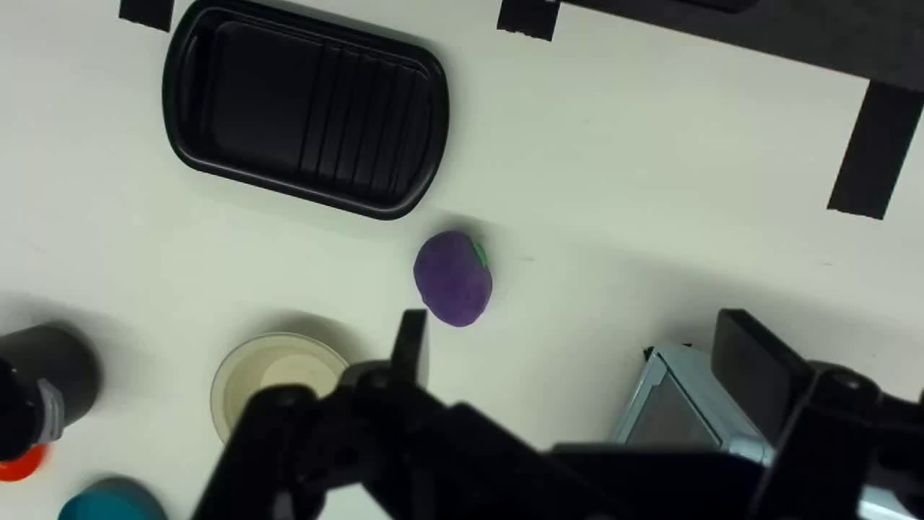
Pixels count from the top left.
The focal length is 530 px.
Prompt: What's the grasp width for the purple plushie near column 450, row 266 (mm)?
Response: The purple plushie near column 450, row 266: about 63 mm.

